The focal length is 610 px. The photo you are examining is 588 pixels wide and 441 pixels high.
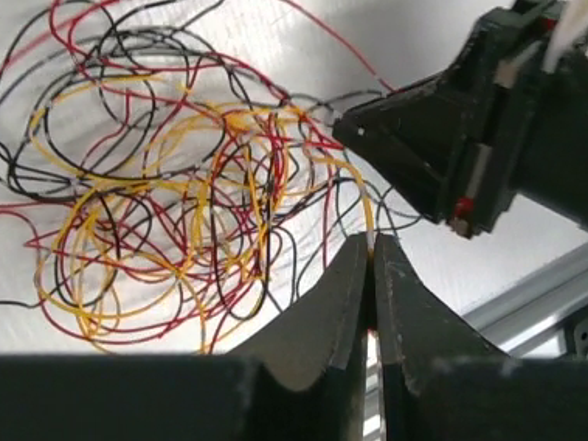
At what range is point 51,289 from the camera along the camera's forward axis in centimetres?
31.1

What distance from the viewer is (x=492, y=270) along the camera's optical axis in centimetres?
40.3

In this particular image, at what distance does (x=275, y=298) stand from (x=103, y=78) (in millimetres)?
148

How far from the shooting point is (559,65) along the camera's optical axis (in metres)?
0.212

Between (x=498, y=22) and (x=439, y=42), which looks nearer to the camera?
(x=498, y=22)

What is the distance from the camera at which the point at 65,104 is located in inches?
11.42

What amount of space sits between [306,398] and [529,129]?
207mm

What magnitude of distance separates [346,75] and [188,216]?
0.371 ft

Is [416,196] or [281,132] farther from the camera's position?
[281,132]

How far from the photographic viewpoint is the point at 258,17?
30.6cm

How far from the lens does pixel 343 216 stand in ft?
1.156

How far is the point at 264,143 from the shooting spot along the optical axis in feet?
1.063

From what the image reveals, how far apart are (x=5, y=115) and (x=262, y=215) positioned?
129 mm

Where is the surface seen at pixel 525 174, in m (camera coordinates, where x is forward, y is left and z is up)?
(0.236, -0.092, 0.018)

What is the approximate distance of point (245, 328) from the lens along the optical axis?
1.152 ft

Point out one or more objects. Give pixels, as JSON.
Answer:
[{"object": "cables", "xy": [157, 184]}]

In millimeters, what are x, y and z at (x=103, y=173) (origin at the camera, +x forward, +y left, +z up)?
(303, 92, 23)

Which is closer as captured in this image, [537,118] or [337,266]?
[337,266]
